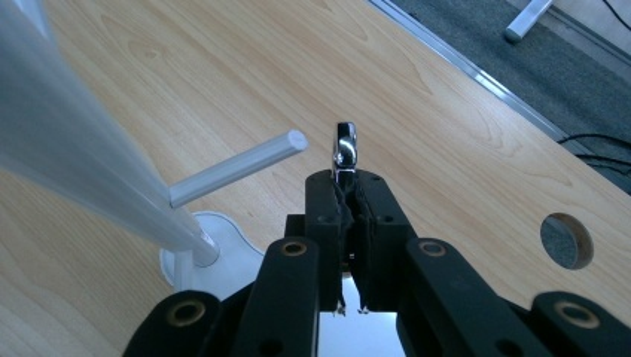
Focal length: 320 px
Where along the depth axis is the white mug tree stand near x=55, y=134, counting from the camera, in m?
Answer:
0.057
